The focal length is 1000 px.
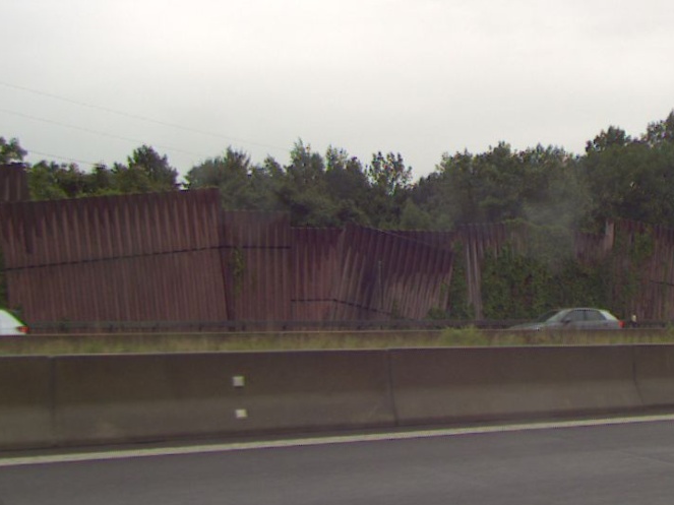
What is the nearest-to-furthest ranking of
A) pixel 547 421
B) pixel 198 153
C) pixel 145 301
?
pixel 547 421 < pixel 145 301 < pixel 198 153

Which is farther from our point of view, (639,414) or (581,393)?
(581,393)

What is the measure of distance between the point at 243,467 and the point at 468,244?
93.8 feet

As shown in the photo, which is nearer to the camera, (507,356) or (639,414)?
(639,414)

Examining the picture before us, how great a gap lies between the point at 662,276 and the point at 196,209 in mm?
19614

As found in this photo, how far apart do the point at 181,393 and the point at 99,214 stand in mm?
21583

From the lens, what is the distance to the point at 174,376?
10.0 meters

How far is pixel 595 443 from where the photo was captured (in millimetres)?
9158

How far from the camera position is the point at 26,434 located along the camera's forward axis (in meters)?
9.24

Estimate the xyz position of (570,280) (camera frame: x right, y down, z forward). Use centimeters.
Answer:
(910, 105, 3810)

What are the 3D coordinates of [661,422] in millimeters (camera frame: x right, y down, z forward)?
(3575, 1792, 10678)

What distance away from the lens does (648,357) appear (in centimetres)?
1258

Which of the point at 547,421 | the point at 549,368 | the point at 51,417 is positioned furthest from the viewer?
the point at 549,368

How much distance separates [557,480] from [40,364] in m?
4.90

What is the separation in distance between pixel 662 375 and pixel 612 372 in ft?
2.73

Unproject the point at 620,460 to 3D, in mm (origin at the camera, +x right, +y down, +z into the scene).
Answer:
(2396, 1690, 8197)

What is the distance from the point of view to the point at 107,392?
9.73m

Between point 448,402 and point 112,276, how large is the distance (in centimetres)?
2125

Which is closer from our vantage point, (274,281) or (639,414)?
(639,414)

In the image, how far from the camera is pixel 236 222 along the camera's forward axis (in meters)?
32.8

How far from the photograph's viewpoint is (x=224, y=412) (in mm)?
10084

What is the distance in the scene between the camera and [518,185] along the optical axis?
45.8 metres

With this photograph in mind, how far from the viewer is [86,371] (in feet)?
31.8
